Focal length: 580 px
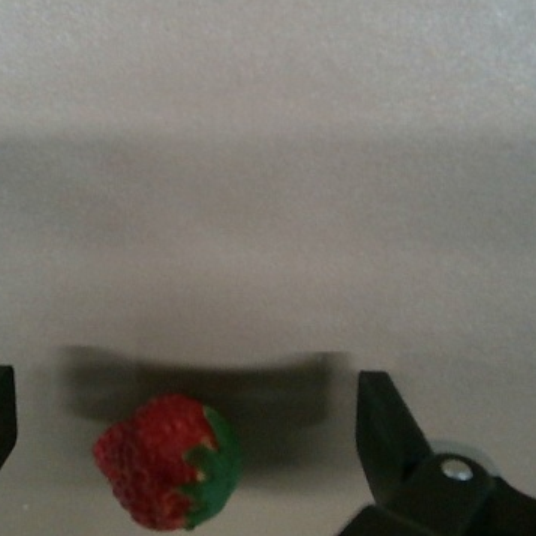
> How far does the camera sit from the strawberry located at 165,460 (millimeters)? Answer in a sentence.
The camera depth at the strawberry located at 165,460 is 139 mm.
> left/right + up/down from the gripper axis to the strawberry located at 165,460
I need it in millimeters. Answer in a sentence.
Lining up the fingers on the strawberry located at 165,460 means moving them 4 mm left and 2 mm down.
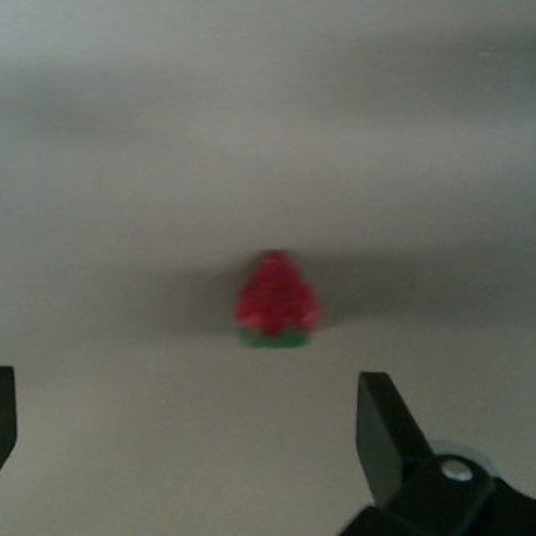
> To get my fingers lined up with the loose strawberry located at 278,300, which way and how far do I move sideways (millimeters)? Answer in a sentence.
The left/right displacement of the loose strawberry located at 278,300 relative to the tool tip is 31 mm right.
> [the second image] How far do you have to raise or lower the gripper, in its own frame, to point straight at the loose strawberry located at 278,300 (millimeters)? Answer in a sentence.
The TCP, moving up or down in the tool frame to center on the loose strawberry located at 278,300, needs to go 11 mm up.
